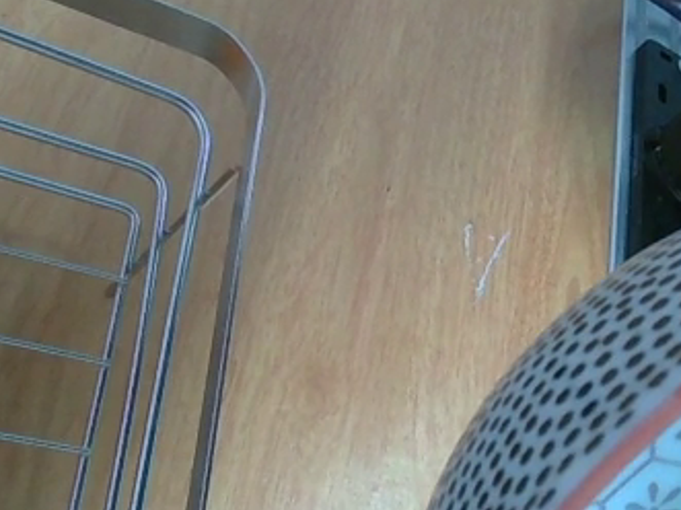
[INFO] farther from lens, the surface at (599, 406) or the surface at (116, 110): The surface at (116, 110).
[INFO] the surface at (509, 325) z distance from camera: 37.8 cm.
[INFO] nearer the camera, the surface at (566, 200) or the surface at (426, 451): The surface at (426, 451).
